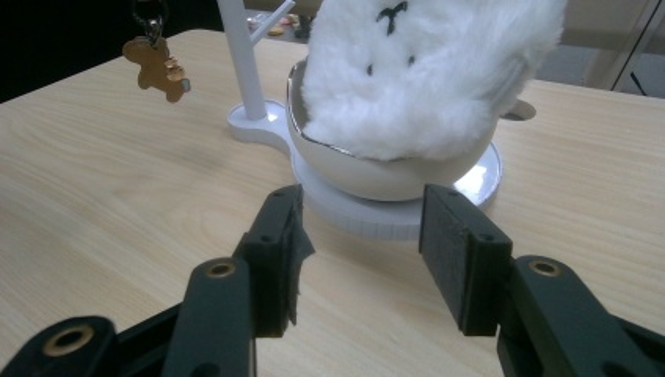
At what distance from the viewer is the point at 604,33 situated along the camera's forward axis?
1235 millimetres

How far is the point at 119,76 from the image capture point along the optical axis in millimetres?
459

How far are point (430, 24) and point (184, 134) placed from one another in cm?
26.7

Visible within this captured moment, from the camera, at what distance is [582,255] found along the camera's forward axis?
214 millimetres

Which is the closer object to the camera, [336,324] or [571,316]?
[571,316]

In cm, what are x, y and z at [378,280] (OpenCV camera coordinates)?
(2.9, 5.6, 20.7)

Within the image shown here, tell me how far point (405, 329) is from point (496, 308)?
0.396 feet

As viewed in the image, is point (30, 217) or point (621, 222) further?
point (30, 217)

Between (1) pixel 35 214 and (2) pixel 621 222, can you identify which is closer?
(2) pixel 621 222

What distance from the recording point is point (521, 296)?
0.210 feet

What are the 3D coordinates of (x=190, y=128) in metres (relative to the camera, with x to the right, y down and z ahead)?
(-0.146, -0.062, 0.351)

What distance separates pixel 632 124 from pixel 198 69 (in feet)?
1.638

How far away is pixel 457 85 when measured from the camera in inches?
5.55

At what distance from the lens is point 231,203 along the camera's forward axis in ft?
0.870

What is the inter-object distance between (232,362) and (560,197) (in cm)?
27.7

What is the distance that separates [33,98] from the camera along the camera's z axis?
420 millimetres

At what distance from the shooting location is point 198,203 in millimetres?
267

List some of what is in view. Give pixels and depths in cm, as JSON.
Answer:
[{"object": "brown gingerbread-man charm", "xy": [157, 69], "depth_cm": 26.0}, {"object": "desk", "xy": [101, 172], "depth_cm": 30.2}, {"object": "white fluffy toy", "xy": [427, 71], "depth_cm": 15.8}, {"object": "white bowl", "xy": [377, 178], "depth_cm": 18.9}]
